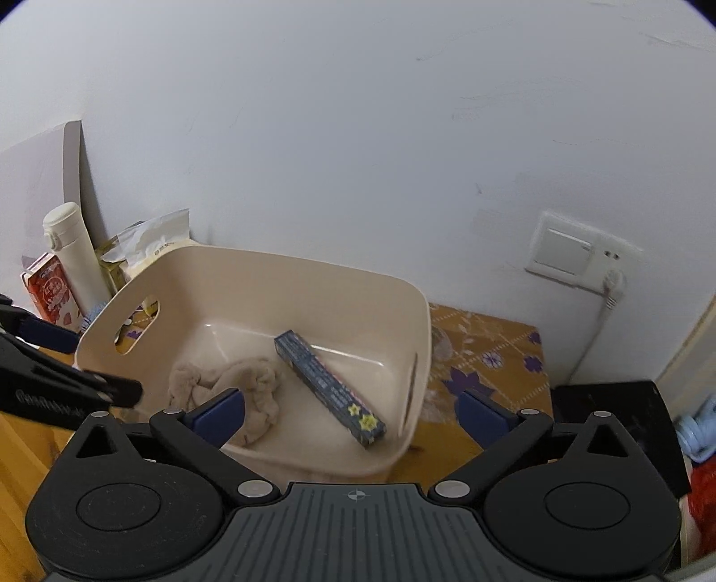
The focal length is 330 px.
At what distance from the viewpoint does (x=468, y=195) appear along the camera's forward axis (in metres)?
0.406

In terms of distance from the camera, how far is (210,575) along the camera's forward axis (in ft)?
0.107

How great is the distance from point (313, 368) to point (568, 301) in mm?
419

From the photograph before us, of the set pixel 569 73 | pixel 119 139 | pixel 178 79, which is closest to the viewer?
pixel 569 73

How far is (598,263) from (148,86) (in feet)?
2.366

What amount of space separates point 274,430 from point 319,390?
0.060 m

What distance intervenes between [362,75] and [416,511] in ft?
1.372

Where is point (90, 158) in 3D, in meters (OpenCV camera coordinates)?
(-0.482, -0.277, 0.416)

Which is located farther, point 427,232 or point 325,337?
point 427,232

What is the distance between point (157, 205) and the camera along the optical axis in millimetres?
472

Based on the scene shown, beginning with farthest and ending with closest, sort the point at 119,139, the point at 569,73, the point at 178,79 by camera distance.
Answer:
1. the point at 119,139
2. the point at 178,79
3. the point at 569,73

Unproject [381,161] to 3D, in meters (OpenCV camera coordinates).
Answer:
(0.037, -0.190, 0.394)

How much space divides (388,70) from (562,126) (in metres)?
0.231

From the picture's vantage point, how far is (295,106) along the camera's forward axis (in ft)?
1.173

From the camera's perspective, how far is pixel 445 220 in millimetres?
433

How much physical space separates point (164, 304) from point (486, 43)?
48.1 cm

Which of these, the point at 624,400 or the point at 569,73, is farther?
the point at 624,400

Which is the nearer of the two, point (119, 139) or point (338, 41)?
point (338, 41)

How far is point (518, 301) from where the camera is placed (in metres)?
0.483

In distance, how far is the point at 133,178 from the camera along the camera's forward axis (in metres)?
0.441

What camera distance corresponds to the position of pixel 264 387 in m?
0.299

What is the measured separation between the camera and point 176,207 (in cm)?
47.1

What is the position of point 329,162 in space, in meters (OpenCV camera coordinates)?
(-0.031, -0.192, 0.402)
